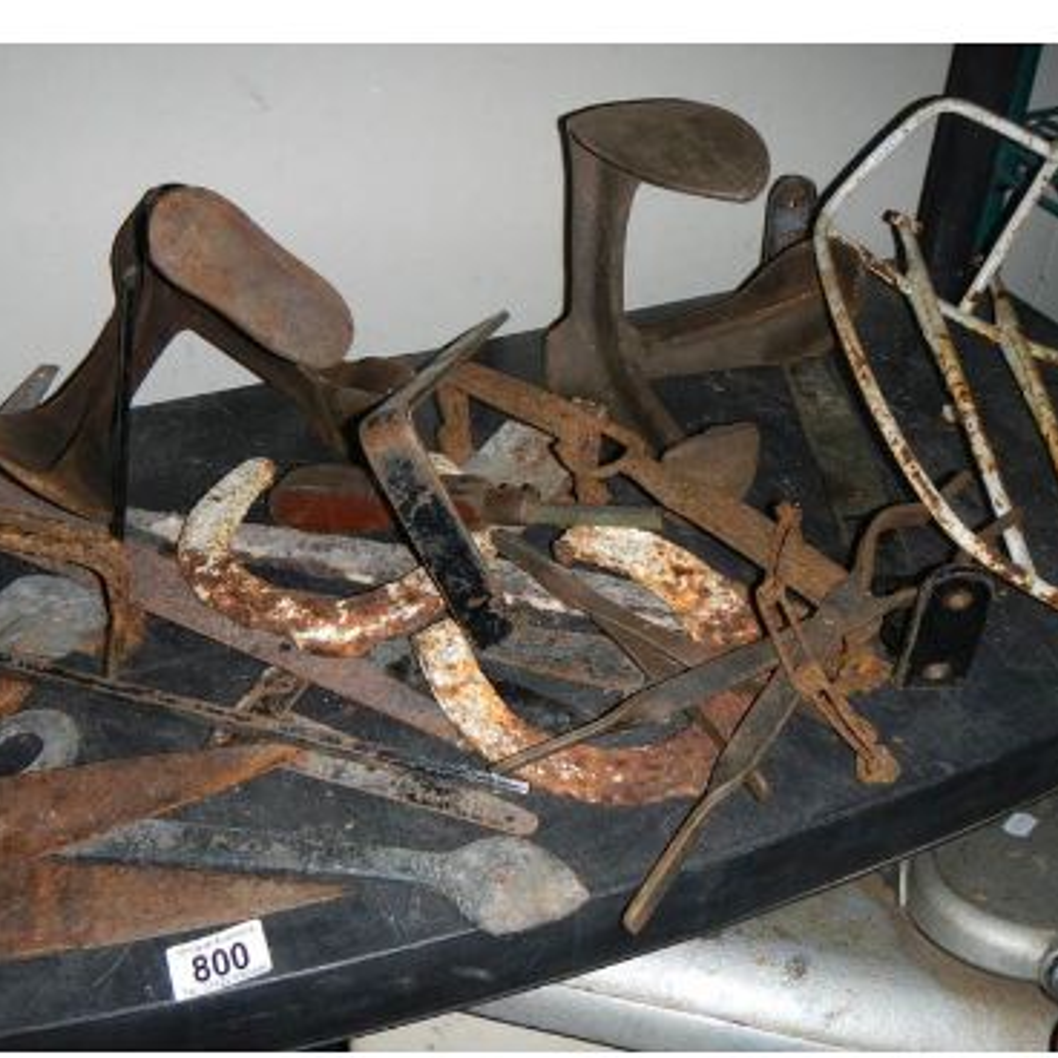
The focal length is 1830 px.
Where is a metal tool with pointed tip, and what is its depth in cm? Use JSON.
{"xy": [461, 872], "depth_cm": 84.1}
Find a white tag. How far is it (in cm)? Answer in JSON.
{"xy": [217, 961], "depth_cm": 82.2}
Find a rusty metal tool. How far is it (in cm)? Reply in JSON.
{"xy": [153, 700], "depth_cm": 89.6}
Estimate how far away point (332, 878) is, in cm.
84.6
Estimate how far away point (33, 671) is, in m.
0.899
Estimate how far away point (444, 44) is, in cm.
103.9
